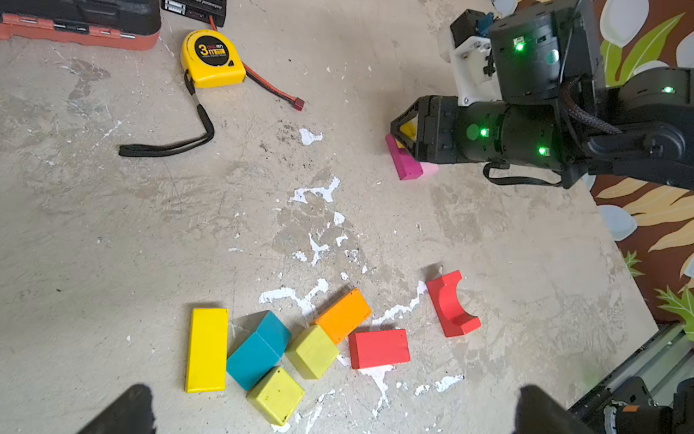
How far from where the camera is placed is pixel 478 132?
357mm

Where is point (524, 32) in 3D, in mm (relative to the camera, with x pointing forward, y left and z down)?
(266, -129, -126)

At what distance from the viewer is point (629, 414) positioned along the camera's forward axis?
0.468m

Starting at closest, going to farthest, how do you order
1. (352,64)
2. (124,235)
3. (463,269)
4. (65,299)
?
(65,299) < (124,235) < (463,269) < (352,64)

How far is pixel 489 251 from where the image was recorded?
0.504 meters

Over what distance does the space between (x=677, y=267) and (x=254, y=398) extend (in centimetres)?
73.9

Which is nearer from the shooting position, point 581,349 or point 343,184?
point 343,184

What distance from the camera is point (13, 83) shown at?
296 mm

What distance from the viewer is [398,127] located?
1.481 ft

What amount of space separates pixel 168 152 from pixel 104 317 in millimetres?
142

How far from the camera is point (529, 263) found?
1.754 feet

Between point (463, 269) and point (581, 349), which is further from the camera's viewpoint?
point (581, 349)

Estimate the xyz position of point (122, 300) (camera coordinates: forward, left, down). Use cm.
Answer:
(28.4, 17.6, 6.0)

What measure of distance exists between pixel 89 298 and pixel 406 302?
0.296m

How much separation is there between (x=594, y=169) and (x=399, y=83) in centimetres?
30.9

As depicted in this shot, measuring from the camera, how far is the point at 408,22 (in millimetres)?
605

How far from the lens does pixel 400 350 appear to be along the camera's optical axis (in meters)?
0.370

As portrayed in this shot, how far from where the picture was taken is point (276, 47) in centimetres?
44.8

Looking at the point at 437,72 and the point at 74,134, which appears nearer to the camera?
the point at 74,134

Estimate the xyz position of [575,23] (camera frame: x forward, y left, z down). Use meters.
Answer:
(0.254, -0.158, -0.126)

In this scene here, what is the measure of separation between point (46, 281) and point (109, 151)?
0.362 feet

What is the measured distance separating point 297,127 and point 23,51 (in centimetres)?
25.7

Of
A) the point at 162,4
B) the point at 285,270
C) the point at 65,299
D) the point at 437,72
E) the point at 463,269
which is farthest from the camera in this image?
the point at 437,72
